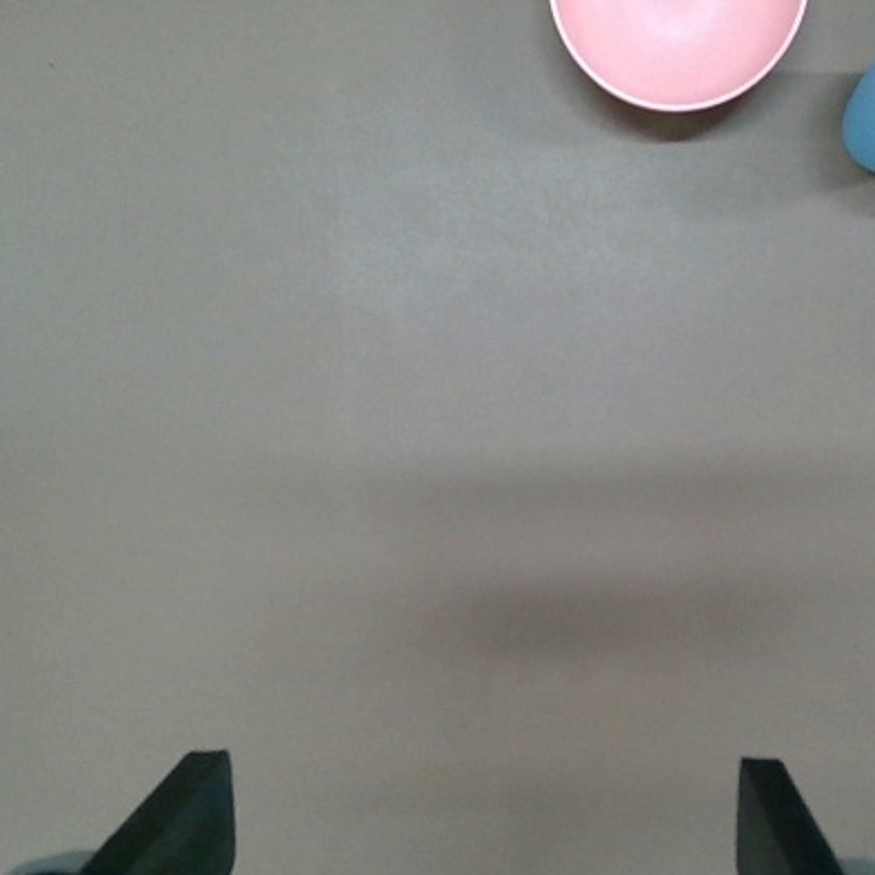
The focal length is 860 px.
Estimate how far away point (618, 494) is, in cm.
53.7
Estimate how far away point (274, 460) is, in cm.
53.7
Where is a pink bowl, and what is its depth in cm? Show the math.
Position in the image: (674, 16)
Opposite edges: (556, 18), (800, 18)
Apparent size = 800 - 556 = 244 px
Physical size ≈ 12.9 cm
Distance from the camera = focal length * physical size / apparent size = 860 * 12.9 / 244 = 45.5 cm
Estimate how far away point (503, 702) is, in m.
0.561
